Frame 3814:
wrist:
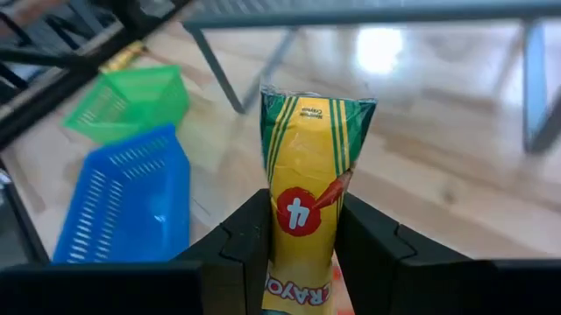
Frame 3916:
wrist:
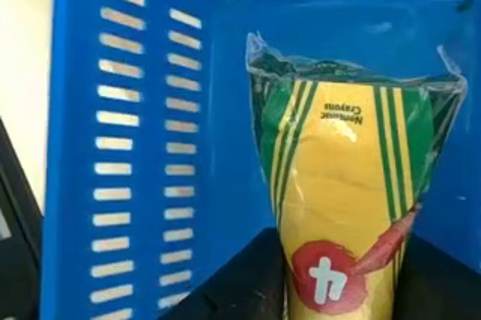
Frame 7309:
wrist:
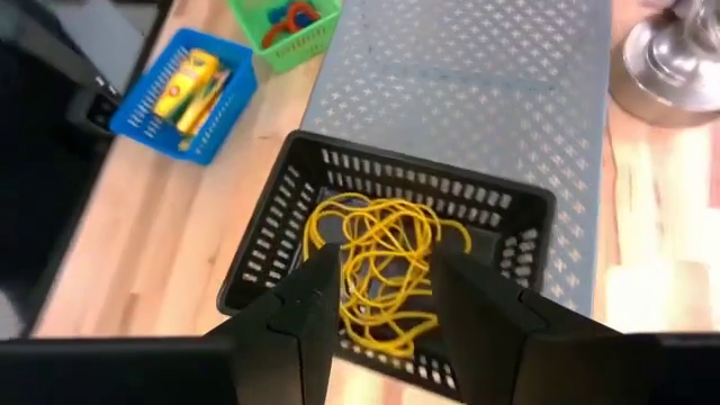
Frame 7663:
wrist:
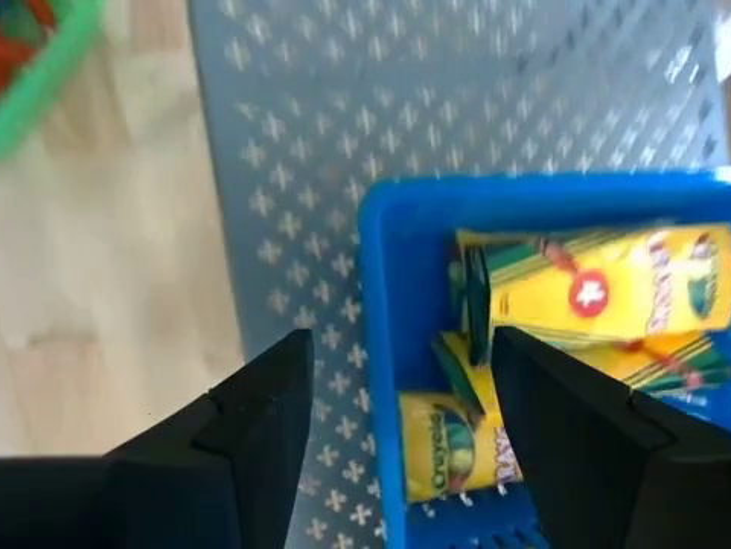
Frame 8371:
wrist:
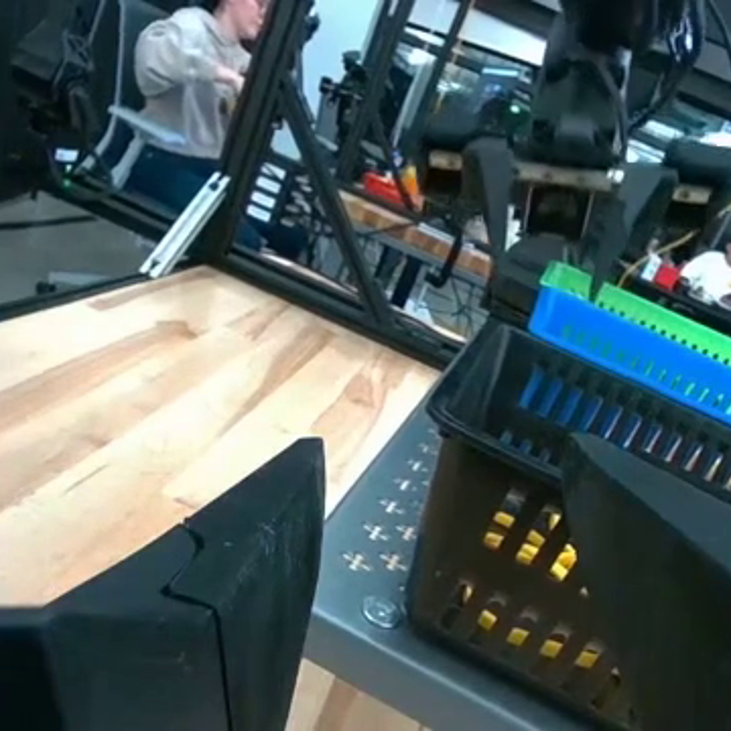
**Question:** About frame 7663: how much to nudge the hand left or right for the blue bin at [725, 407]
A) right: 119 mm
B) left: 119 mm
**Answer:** A)

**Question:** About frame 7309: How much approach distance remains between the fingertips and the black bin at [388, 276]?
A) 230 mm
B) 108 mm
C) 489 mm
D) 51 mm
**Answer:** B)

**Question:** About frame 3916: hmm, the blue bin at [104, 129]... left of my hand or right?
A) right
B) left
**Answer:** B)

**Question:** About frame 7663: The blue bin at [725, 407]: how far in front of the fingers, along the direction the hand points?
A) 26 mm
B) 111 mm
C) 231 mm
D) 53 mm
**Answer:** D)

